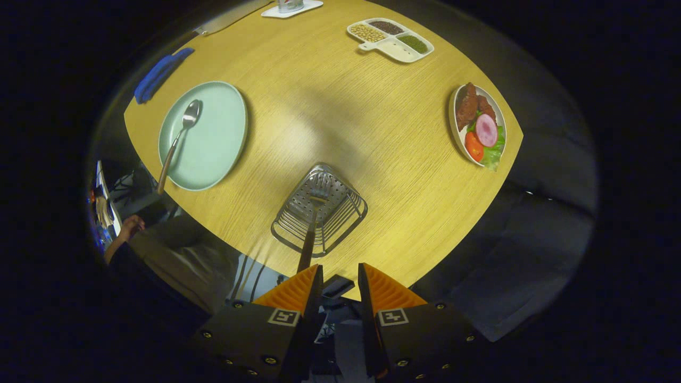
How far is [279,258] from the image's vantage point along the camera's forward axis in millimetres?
309

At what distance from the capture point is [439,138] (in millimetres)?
274

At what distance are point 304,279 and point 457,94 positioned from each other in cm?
39.3

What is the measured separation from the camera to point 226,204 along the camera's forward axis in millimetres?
260

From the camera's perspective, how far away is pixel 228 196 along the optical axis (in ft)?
0.841

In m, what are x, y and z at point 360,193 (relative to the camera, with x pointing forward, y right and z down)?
(0.288, 0.027, -0.010)

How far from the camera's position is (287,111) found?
22.8cm

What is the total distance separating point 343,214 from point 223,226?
0.234m

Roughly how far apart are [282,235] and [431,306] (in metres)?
0.278

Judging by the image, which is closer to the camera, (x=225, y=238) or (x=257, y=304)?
(x=257, y=304)

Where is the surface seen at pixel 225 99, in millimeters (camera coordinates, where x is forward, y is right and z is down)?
(189, -196, -187)

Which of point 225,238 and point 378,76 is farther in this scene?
point 225,238

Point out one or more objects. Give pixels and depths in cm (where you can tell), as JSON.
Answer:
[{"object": "green plate", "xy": [213, 138], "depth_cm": 21.4}, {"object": "wire holder", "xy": [323, 212]}, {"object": "spoon", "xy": [190, 115]}]

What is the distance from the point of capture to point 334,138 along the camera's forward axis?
0.831 ft

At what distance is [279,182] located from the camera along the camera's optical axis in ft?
0.866

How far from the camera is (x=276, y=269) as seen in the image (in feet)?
1.043

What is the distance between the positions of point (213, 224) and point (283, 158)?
20.7 centimetres

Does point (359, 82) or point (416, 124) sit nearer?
point (359, 82)
